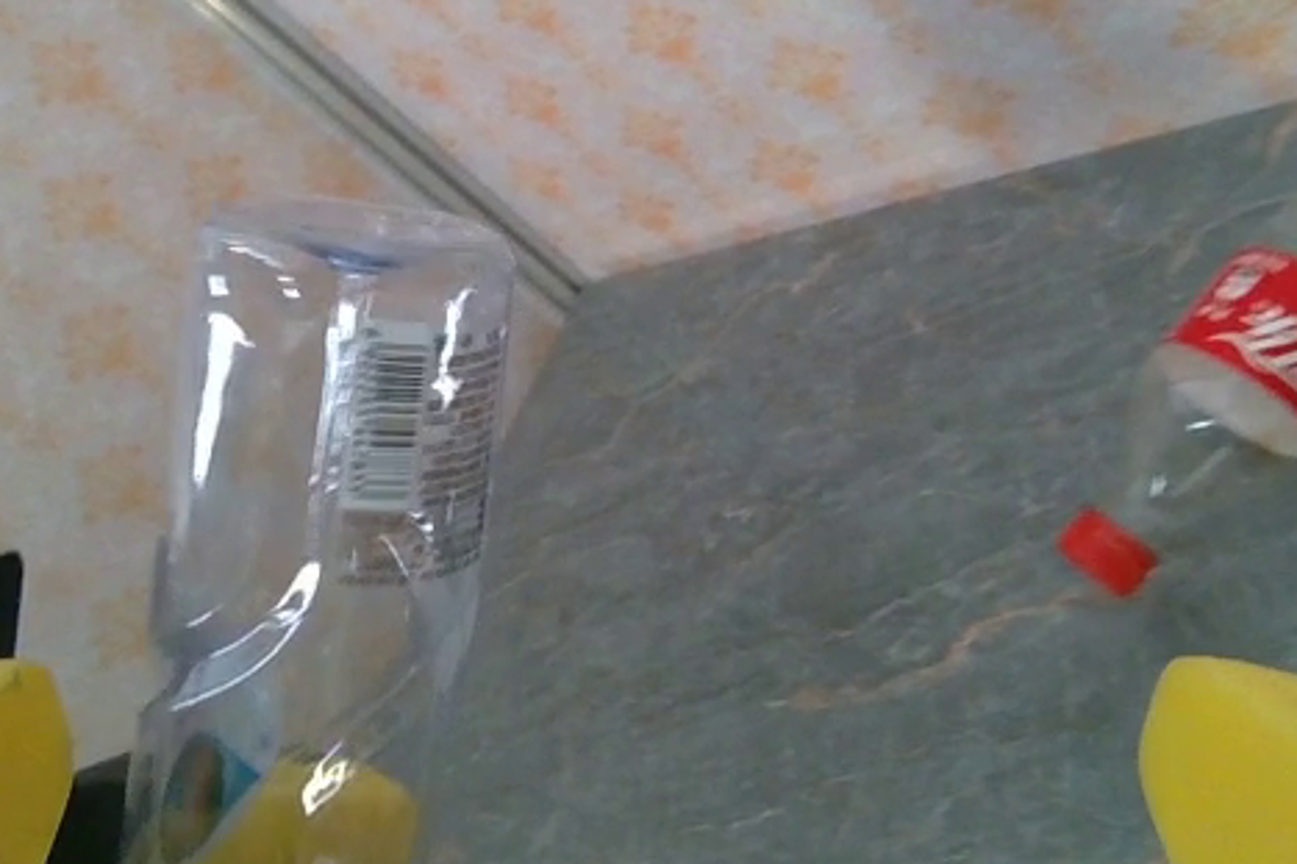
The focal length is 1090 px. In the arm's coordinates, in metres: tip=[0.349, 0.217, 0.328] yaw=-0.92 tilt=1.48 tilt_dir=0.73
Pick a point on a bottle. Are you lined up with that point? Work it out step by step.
Bottle: pixel (1290, 340)
Going straight down, the gripper lands: below the image
Gap right in the image ≈ 0.081 m
Gap up in the image ≈ 0.234 m
Image right, in the arm's axes = (cos(yaw), sin(yaw)) = (cos(-0.92), sin(-0.92)) = (0.606, -0.796)
Image up, in the arm's axes = (-sin(yaw), cos(yaw)) = (0.796, 0.606)
Move = gap right × image right + gap up × image up = 0.081 × (0.606, -0.796) + 0.234 × (0.796, 0.606) = (0.235, 0.077) m
Goal = tip + move = (0.349, 0.217) + (0.235, 0.077) = (0.584, 0.294) m
Length of the move = √(0.235² + 0.077²) = 0.247 m
Lined up (within 0.02 m)? 0.247 ≥ 0.02, so no
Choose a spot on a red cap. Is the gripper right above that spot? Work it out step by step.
Red cap: pixel (1098, 545)
Going straight down, the gripper lands: below the image
Gap right in the image ≈ -0.008 m
Gap up in the image ≈ 0.209 m
Image right, in the arm's axes = (cos(yaw), sin(yaw)) = (cos(-0.92), sin(-0.92)) = (0.606, -0.796)
Image up, in the arm's axes = (-sin(yaw), cos(yaw)) = (0.796, 0.606)
Move = gap right × image right + gap up × image up = -0.008 × (0.606, -0.796) + 0.209 × (0.796, 0.606) = (0.162, 0.133) m
Goal = tip + move = (0.349, 0.217) + (0.162, 0.133) = (0.511, 0.350) m
Length of the move = √(0.162² + 0.133²) = 0.210 m
Lined up (within 0.02 m)? 0.210 ≥ 0.02, so no
